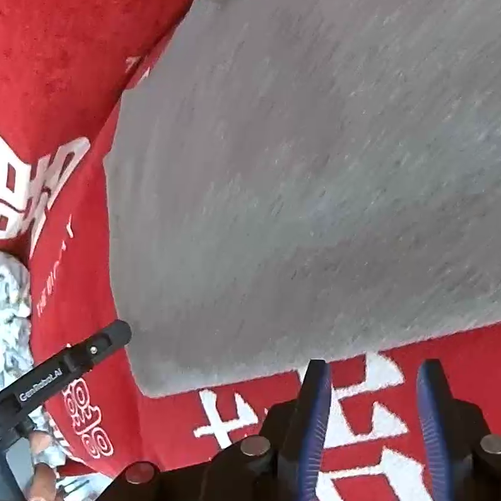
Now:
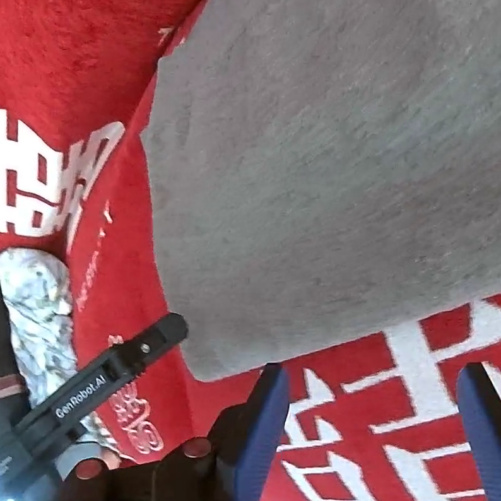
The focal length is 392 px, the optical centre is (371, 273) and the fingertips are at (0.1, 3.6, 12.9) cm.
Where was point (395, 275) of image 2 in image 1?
[301, 326]
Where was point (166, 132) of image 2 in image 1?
[125, 167]
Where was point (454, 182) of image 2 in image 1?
[351, 253]
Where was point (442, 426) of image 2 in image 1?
[345, 451]
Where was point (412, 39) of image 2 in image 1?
[324, 126]
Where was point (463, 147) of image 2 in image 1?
[360, 225]
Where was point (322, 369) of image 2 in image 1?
[248, 395]
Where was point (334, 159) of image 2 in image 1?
[258, 222]
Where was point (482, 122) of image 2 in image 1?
[376, 205]
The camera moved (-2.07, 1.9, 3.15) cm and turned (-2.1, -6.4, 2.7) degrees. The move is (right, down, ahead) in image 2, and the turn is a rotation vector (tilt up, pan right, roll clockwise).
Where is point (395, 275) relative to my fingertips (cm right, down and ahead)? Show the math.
Match in image 1: (301, 326)
Lens distortion: small
With the camera's turn undone = (301, 326) rotated by (2.1, 6.4, -2.7) degrees = (348, 313)
Parallax in x = 348 − 395 = -47 px
Pixels from centre = 348 − 371 = -23 px
Depth = (focal length × move right − pixels from centre × move ahead) ÷ parallax = (392 × (-2.07) − (-23) × 3.15) ÷ (-47) = (-811.44 − (-72.45)) ÷ (-47) = -738.99 ÷ (-47) = 15.7 cm
Right of the camera = (x − centre x) × depth ÷ focal length = (395 − 371) × 15.7 ÷ 392 = 1.0 cm
Down from the camera = (y − centre y) × depth ÷ focal length = (275 − 273) × 15.7 ÷ 392 = 0.1 cm
From the fingertips = (right, down, depth) − fingertips = (1.0, 0.1, 15.7) − (0.1, 3.6, 12.9) = (0.9, -3.5, 2.8) cm
Between the fingers? no
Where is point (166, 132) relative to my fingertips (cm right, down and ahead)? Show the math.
Match in image 1: (125, 167)
Lens distortion: too large to triangulate
Depth ≈ 27.1 cm
Right of the camera ≈ -16.7 cm
Down from the camera ≈ -11.5 cm
From the fingertips = (right, down, depth) − fingertips = (-16.7, -11.5, 27.1) − (0.1, 3.6, 12.9) = (-16.8, -15.1, 14.2) cm
Between the fingers? no
